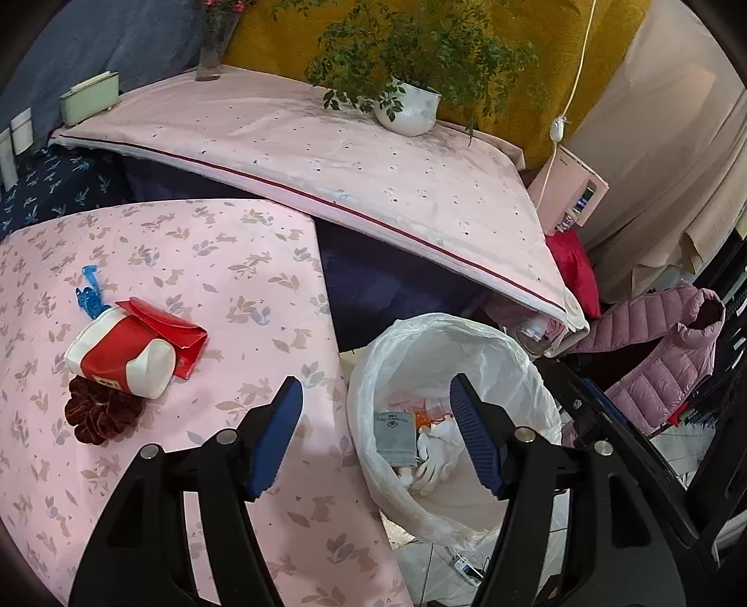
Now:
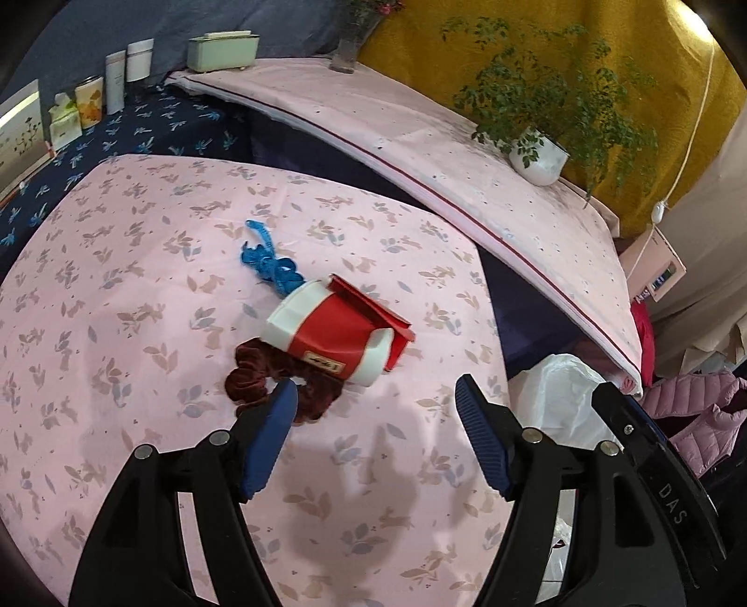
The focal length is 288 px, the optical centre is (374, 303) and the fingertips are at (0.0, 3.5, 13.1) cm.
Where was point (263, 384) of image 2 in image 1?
[84, 409]
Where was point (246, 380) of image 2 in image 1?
[74, 407]
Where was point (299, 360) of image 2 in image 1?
[103, 383]
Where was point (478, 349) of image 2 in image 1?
[291, 335]
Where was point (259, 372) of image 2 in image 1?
[83, 399]
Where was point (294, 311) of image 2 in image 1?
[86, 343]
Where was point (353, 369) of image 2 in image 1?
[126, 384]
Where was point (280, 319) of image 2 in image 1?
[73, 353]
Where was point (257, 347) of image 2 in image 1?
[78, 379]
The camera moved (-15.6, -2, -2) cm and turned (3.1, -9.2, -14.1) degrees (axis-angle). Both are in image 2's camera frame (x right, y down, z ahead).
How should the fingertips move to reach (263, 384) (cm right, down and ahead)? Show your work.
Same point in image 1: (84, 409)
Lens distortion: too large to triangulate
Estimated depth ≈ 18.7 cm
Right of the camera ≈ -7.8 cm
Down from the camera ≈ 5.8 cm
Offset = (right, down, depth) - fingertips = (-7.8, 5.8, 18.7) - (0.0, 3.5, 13.1) = (-7.8, 2.3, 5.6) cm
Between the fingers? no
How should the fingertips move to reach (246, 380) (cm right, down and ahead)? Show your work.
Same point in image 1: (74, 407)
Lens distortion: too large to triangulate
Estimated depth ≈ 18.1 cm
Right of the camera ≈ -8.9 cm
Down from the camera ≈ 5.4 cm
Offset = (right, down, depth) - fingertips = (-8.9, 5.4, 18.1) - (0.0, 3.5, 13.1) = (-8.9, 1.9, 5.0) cm
Between the fingers? no
